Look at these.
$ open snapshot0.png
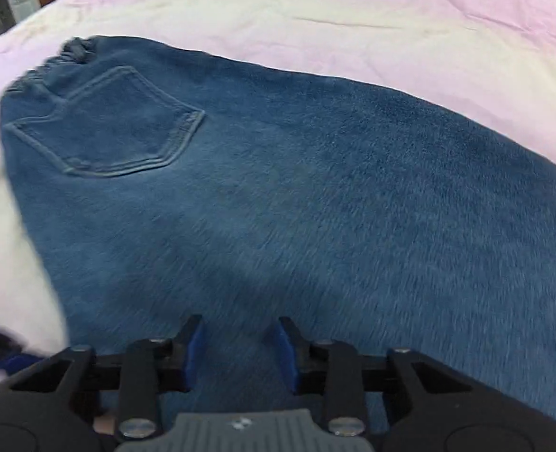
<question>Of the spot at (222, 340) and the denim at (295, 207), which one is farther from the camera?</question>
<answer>denim at (295, 207)</answer>
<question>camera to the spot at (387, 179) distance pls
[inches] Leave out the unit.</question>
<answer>8.0</answer>
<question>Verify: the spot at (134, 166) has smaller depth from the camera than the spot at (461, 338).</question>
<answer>No.</answer>
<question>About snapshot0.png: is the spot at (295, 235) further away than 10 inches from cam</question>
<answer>No.</answer>
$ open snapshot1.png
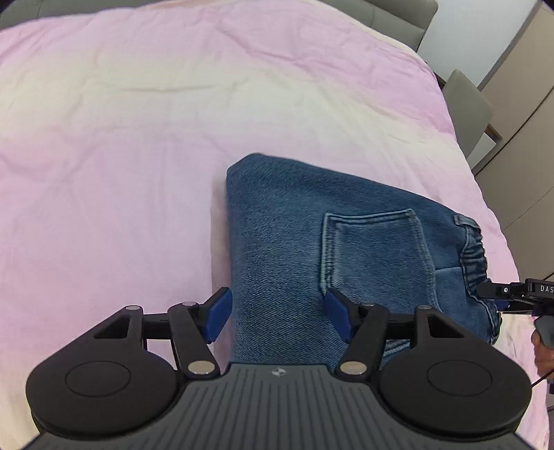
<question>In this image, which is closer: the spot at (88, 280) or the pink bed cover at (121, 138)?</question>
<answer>spot at (88, 280)</answer>
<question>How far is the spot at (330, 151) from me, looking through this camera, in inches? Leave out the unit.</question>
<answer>13.9</answer>
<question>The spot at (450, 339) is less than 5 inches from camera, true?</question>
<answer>Yes.</answer>
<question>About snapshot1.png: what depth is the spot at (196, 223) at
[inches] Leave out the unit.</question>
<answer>8.8</answer>
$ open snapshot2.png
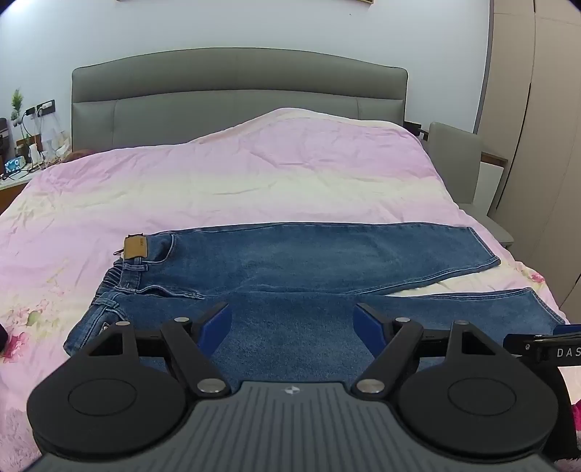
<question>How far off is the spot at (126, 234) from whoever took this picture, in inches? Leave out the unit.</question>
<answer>20.5</answer>
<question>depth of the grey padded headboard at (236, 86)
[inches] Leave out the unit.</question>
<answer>47.2</answer>
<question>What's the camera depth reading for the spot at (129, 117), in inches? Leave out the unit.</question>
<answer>43.8</answer>
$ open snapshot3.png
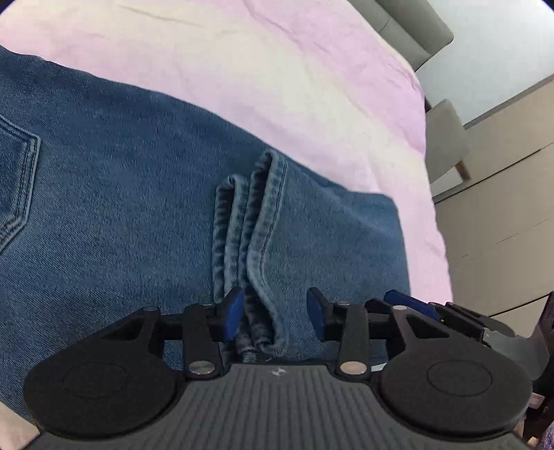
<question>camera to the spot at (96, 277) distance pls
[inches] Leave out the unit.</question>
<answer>5.0</answer>
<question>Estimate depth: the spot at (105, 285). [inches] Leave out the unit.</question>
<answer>5.1</answer>
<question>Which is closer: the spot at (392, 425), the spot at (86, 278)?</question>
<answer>spot at (392, 425)</answer>
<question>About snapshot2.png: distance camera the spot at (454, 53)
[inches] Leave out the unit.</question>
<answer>51.5</answer>
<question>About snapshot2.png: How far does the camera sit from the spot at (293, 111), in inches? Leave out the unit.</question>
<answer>46.0</answer>
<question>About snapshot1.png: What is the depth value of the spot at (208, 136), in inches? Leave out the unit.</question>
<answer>11.1</answer>
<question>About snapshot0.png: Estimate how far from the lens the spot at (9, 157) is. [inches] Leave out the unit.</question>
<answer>9.7</answer>
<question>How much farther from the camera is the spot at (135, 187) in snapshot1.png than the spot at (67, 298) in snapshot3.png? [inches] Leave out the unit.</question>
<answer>4.4</answer>
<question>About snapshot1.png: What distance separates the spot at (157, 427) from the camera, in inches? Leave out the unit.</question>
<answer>1.4</answer>
